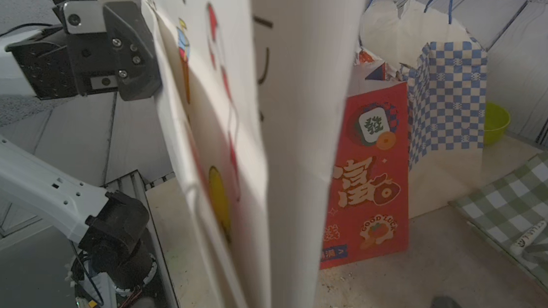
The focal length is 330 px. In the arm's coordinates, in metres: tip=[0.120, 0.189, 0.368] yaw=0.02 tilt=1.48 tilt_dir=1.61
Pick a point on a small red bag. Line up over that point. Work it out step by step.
Small red bag: at (372, 171)
Spot straight below the gripper: (299, 304)
Offset right in the picture ≈ 0.062 m
Offset up in the picture ≈ 0.284 m
Picture right, in the arm's axes = (cos(yaw), sin(yaw)) = (cos(0.02), sin(0.02)) = (1.000, 0.020)
Picture up, in the arm's axes = (-sin(yaw), cos(yaw)) = (-0.020, 1.000)
Move = offset right * picture right + offset up * picture up = 0.062 * (1.000, 0.020) + 0.284 * (-0.020, 1.000) = (0.056, 0.285) m
Target = tip + move = (0.120, 0.189) + (0.056, 0.285) = (0.176, 0.474) m
Length of the move = sqrt(0.056^2 + 0.285^2) = 0.290 m
Lined up before the move (within 0.02 m)? 0.290 >= 0.02, so no
